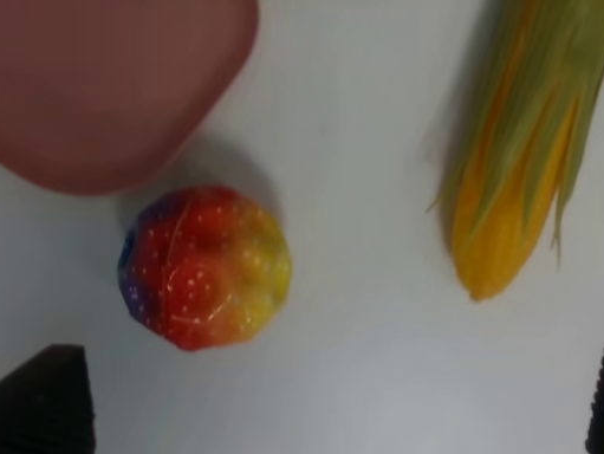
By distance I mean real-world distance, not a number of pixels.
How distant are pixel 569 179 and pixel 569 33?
0.183 feet

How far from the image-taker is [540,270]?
0.286 metres

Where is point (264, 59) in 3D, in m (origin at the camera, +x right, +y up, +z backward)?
(-0.015, 0.066, -0.283)

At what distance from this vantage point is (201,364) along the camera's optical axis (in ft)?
0.989

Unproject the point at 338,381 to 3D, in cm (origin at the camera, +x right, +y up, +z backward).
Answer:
(1.5, -6.4, -29.8)

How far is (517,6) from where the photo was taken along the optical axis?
25.2 cm

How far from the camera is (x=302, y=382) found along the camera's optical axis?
29.9 centimetres

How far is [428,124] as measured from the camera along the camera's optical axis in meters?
0.280

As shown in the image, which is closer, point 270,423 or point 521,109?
point 521,109

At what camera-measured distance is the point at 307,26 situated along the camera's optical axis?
276 millimetres

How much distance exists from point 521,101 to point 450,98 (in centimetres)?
4.0

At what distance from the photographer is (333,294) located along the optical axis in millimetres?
294

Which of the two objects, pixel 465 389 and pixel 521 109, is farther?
pixel 465 389

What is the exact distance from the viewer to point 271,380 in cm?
30.0

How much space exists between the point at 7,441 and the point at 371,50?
0.710 feet

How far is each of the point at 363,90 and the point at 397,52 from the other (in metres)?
0.019

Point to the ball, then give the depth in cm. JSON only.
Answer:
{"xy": [203, 266], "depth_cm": 25.5}

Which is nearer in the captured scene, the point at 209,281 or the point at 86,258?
the point at 209,281
